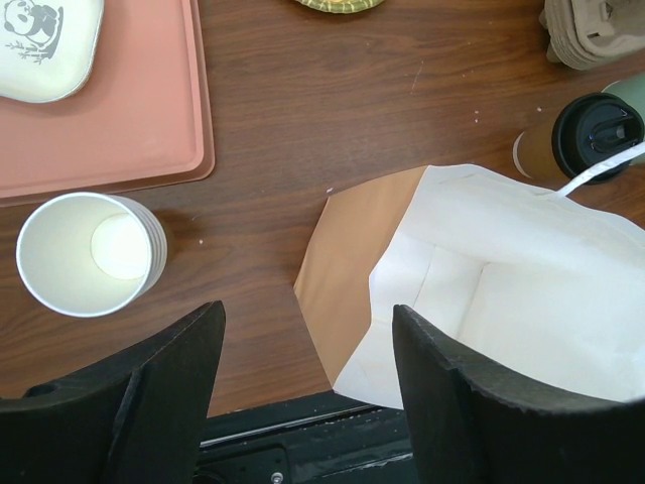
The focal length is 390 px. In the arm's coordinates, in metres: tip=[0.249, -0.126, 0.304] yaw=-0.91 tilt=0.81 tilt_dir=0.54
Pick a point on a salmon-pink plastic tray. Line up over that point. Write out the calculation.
Salmon-pink plastic tray: at (135, 130)
Where the gripper would land: (282, 256)
Offset right in the image ≈ -0.147 m
Offset up in the image ≈ 0.127 m
Image right, in the arm's axes = (cos(yaw), sin(yaw)) = (cos(-0.91), sin(-0.91)) = (0.614, -0.790)
Image up, in the arm's axes = (-sin(yaw), cos(yaw)) = (0.790, 0.614)
Move = offset right × image right + offset up × image up = -0.147 × (0.614, -0.790) + 0.127 × (0.790, 0.614) = (0.010, 0.194) m
Target = tip + move = (0.249, -0.126) + (0.010, 0.194) = (0.259, 0.068) m
Distance to move = √(0.010² + 0.194²) = 0.194 m
Lined up to begin with (within 0.02 m)? 0.194 ≥ 0.02, so no
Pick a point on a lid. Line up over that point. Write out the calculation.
Lid: at (599, 125)
Where the gripper would land: (282, 256)
Offset right in the image ≈ 0.296 m
Offset up in the image ≈ 0.133 m
Image right, in the arm's axes = (cos(yaw), sin(yaw)) = (cos(-0.91), sin(-0.91)) = (0.614, -0.790)
Image up, in the arm's axes = (-sin(yaw), cos(yaw)) = (0.790, 0.614)
Move = offset right × image right + offset up × image up = 0.296 × (0.614, -0.790) + 0.133 × (0.790, 0.614) = (0.287, -0.152) m
Target = tip + move = (0.249, -0.126) + (0.287, -0.152) = (0.536, -0.278) m
Distance to move = √(0.287² + (-0.152)²) = 0.325 m
Lined up to begin with (within 0.02 m)? 0.325 ≥ 0.02, so no
